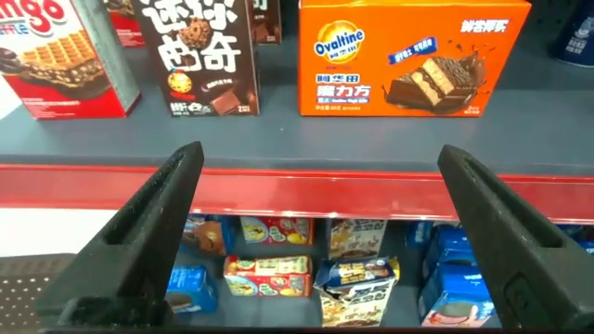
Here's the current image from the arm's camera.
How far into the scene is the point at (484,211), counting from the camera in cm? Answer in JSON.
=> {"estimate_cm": 9.5}
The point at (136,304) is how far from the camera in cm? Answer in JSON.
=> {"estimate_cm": 6.9}
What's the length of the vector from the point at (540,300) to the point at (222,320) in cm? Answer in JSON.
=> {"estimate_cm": 53.8}
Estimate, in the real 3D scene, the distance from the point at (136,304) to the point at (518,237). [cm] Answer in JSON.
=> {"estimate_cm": 9.8}
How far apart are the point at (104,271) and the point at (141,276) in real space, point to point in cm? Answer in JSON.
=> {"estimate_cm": 0.9}
